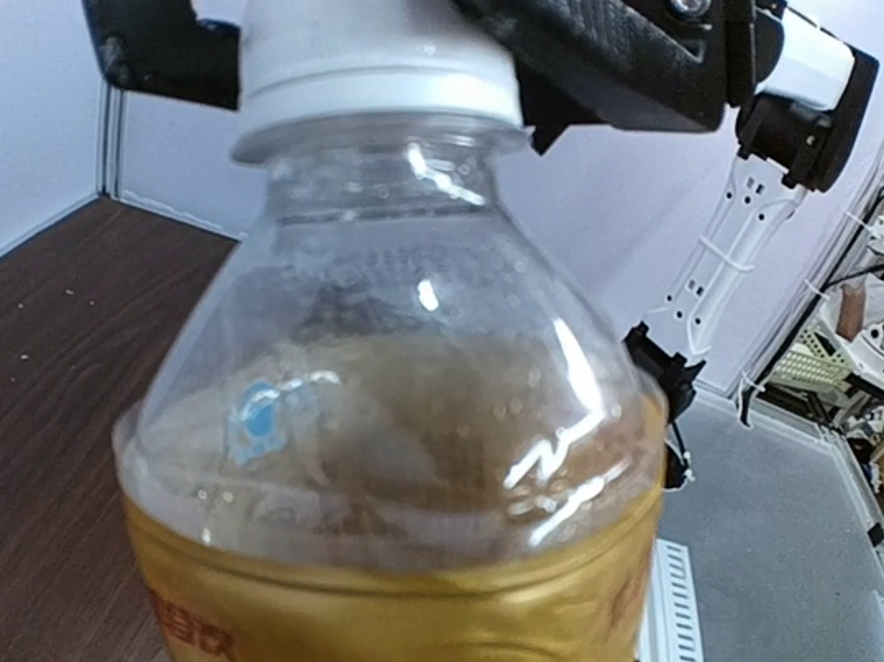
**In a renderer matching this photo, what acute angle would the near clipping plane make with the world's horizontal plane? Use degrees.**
58°

